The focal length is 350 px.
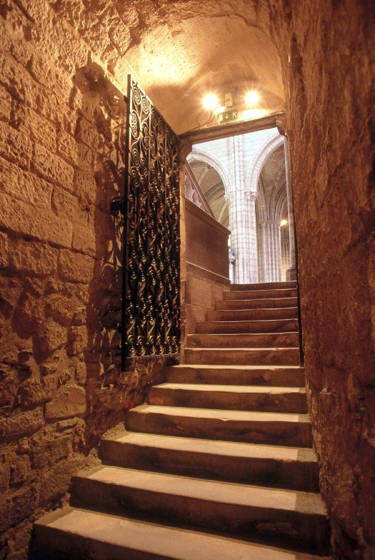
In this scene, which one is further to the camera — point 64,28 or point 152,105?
point 152,105

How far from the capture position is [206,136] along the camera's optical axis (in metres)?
3.97

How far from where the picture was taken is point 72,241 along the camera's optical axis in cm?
231

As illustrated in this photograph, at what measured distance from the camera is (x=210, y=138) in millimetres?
4023

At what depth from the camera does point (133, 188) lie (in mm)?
2850

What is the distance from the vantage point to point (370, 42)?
0.91 m

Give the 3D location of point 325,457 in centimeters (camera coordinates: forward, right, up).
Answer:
(165, 65, -84)

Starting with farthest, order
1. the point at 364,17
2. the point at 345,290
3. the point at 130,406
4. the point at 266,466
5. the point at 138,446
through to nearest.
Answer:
1. the point at 130,406
2. the point at 138,446
3. the point at 266,466
4. the point at 345,290
5. the point at 364,17

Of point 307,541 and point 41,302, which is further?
point 41,302

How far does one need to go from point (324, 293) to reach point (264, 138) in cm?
1156

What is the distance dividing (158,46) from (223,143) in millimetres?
9757

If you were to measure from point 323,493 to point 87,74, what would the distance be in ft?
9.98

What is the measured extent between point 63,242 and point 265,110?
289 cm

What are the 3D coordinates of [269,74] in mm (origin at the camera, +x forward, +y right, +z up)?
(3553, 839, 2097)

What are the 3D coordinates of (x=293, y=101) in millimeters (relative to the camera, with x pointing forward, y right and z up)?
(2207, 671, 1131)

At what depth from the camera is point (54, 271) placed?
2145mm

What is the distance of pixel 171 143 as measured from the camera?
12.0ft

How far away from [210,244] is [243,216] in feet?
20.6

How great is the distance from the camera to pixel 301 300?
8.41 feet

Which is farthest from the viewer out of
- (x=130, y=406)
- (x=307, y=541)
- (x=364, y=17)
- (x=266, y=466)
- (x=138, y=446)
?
(x=130, y=406)

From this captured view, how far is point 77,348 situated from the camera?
90.4 inches

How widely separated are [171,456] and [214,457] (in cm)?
29

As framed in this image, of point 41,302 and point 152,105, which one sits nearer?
point 41,302
